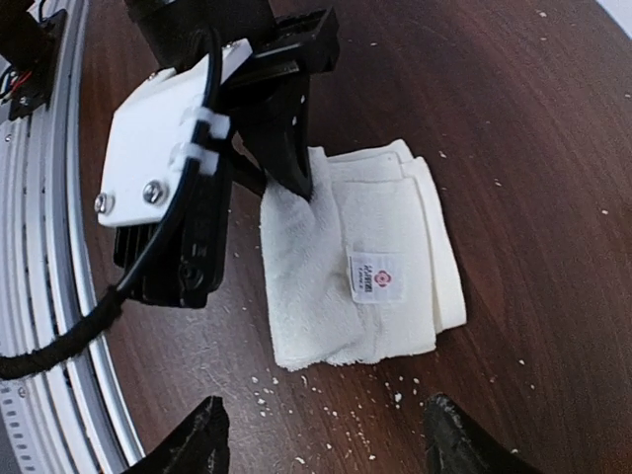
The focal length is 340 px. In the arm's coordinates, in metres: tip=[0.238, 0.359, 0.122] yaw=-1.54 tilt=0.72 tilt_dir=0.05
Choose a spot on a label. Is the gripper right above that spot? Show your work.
Label: at (376, 274)
Spot straight below the gripper: (330, 375)
Gap right in the image ≈ 0.029 m
Gap up in the image ≈ 0.060 m
Image right, in the arm's axes = (cos(yaw), sin(yaw)) = (cos(-1.54), sin(-1.54)) = (0.031, -1.000)
Image up, in the arm's axes = (-sin(yaw), cos(yaw)) = (1.000, 0.031)
Move = gap right × image right + gap up × image up = 0.029 × (0.031, -1.000) + 0.060 × (1.000, 0.031) = (0.061, -0.027) m
Target = tip + move = (0.238, 0.359) + (0.061, -0.027) = (0.299, 0.332) m
Distance to move = √(0.061² + (-0.027)²) = 0.067 m
Lined up (within 0.02 m)? 0.067 ≥ 0.02, so no
